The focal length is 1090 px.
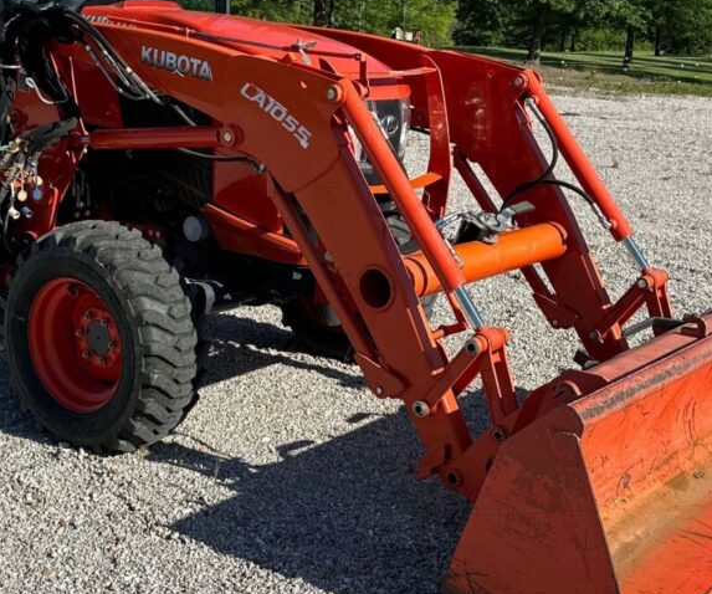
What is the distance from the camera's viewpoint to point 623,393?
11.1 ft

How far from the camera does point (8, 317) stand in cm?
451

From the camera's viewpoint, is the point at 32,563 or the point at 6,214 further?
the point at 6,214

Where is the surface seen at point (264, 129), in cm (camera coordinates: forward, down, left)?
(407, -63, 35)

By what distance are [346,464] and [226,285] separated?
2.96 feet

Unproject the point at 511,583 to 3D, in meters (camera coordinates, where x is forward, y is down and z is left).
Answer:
(3.24, 0.82, -0.45)

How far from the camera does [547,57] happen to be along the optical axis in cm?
3720

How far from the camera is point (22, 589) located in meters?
3.43

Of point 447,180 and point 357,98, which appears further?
point 447,180

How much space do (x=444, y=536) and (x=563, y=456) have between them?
91 centimetres

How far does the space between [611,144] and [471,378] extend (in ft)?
38.2

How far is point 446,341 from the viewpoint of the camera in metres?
5.88

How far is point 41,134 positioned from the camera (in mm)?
4664

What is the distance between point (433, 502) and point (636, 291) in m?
1.22

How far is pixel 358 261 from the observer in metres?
3.85

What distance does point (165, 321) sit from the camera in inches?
163

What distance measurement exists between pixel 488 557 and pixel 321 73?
69.2 inches

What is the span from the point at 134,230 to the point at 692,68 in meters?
34.6

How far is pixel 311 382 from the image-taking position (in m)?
5.37

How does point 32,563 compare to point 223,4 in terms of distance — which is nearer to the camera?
point 32,563

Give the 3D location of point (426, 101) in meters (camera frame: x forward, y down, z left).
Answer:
(4.80, -0.87, -0.32)

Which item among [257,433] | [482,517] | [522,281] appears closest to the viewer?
[482,517]

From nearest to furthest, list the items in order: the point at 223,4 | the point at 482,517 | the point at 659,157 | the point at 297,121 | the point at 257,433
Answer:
the point at 482,517
the point at 297,121
the point at 257,433
the point at 223,4
the point at 659,157
